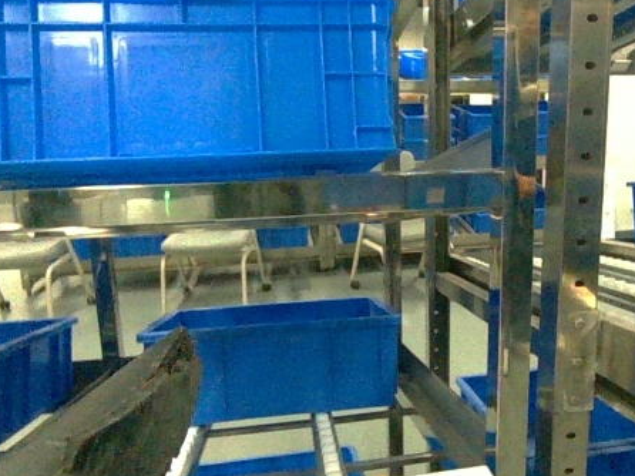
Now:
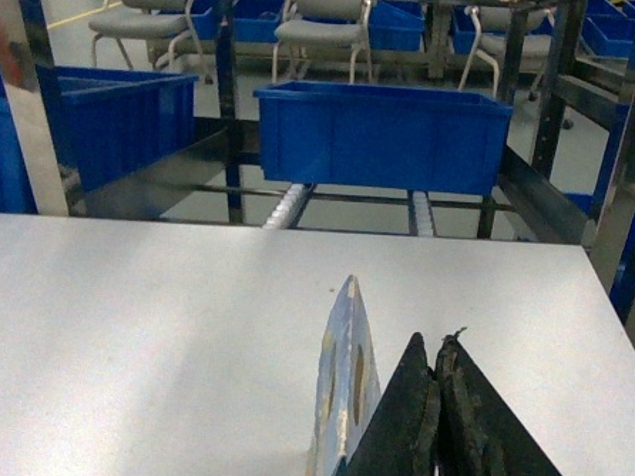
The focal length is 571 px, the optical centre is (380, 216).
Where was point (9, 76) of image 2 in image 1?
out of view
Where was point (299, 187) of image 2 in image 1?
[194, 431]
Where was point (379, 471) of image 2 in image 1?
on the gripper
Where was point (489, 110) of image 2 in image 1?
[380, 322]
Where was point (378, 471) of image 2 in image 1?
on the gripper
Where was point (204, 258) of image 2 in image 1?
out of view
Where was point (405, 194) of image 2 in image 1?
[307, 416]
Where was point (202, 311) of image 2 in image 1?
out of view
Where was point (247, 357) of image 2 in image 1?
out of view
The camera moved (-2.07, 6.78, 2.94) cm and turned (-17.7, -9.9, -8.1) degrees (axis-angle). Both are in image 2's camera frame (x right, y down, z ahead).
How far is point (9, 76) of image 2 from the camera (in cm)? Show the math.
Same point in image 1: out of view, so can't triangulate
Depth by eye: about 59.3 cm
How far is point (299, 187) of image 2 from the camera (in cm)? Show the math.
Same point in image 1: (194, 431)
Lens distortion: small
Corrected for the turn = (194, 431) rotated by (17.7, 9.9, 8.1) degrees = (292, 222)
Disparity in y = 222 - 187 = 35 px
Pixels from centre = 222 - 216 = 6 px
Depth = (focal length * move down - pixels from centre * move ahead) / disparity = (571 * 6.78 - 6 * 2.94) / 35 = (3871.38 - 17.64) / 35 = 3853.74 / 35 = 110.1 cm
